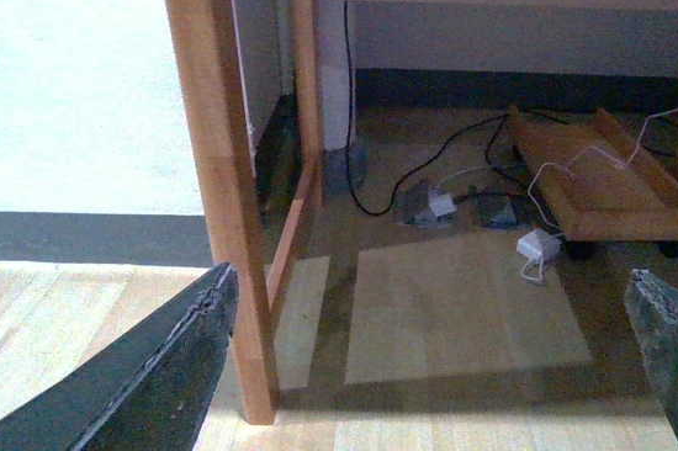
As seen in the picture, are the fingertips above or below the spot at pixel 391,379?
above
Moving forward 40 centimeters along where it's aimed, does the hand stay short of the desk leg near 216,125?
no
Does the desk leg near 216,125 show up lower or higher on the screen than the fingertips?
higher
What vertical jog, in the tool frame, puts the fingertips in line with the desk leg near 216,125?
93 millimeters down
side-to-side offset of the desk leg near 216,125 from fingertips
150 millimeters left
